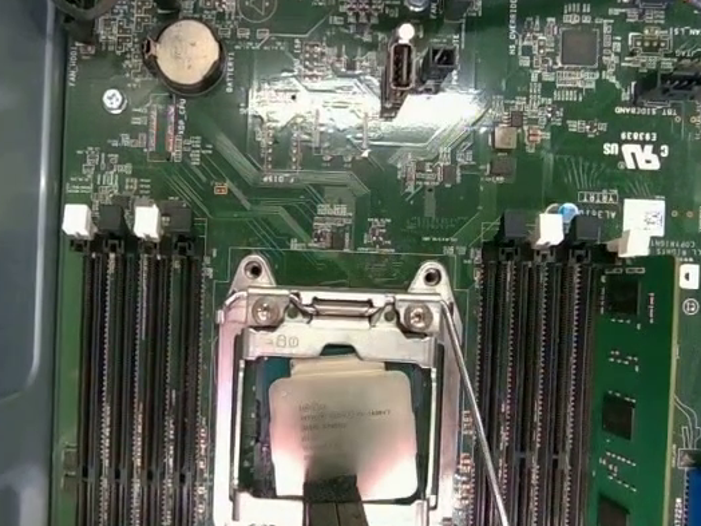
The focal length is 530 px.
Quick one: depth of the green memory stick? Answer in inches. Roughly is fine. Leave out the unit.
6
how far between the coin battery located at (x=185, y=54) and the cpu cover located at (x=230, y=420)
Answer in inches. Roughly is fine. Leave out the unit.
4
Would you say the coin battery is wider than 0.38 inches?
Yes.
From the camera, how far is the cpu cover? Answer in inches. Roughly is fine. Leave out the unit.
7
